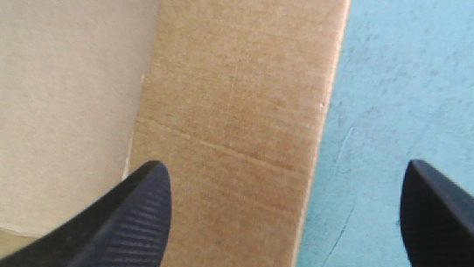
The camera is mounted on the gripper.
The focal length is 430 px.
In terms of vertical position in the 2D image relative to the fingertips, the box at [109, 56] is further up.
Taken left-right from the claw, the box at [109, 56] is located 0.11 meters left.
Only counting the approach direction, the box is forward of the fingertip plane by 0.17 meters.
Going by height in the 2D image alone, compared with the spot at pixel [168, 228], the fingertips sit higher.
